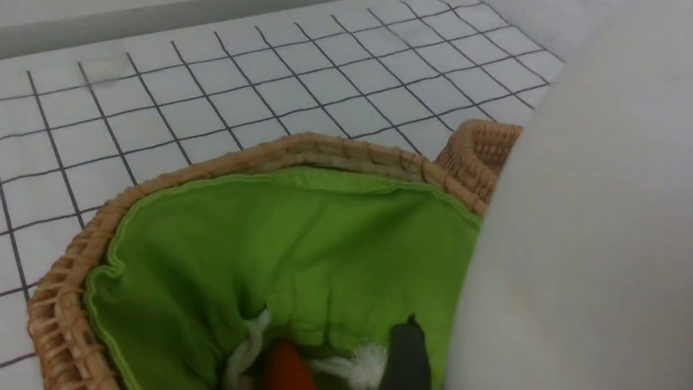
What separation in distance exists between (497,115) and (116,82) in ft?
1.190

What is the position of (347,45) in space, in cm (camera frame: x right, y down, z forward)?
(0.1, -16.2, 67.7)

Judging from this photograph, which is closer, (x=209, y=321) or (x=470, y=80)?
(x=209, y=321)

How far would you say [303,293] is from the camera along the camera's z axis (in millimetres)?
304

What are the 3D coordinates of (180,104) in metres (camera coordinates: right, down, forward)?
(-0.153, -0.083, 0.568)

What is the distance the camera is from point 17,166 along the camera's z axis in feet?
1.588

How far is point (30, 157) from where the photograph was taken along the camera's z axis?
1.622 feet

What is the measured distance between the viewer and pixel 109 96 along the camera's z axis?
0.572 m

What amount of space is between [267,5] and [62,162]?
1.206 feet

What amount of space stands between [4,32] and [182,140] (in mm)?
265

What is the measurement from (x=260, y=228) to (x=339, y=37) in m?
0.451

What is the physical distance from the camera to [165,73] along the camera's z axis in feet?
2.009

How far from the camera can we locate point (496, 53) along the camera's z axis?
0.678 m

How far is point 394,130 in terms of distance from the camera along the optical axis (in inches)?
21.64

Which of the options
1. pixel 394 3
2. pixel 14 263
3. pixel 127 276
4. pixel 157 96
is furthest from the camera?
pixel 394 3

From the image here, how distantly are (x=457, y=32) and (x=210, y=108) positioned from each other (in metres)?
0.309

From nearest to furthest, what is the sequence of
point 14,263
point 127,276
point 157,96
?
1. point 127,276
2. point 14,263
3. point 157,96

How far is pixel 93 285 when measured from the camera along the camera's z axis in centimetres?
22.2

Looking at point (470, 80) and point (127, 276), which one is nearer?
point (127, 276)

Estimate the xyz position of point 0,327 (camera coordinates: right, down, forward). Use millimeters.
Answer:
(-209, 80, 365)

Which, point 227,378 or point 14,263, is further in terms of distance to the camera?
point 14,263

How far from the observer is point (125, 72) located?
607 mm

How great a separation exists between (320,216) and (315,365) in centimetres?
9.0
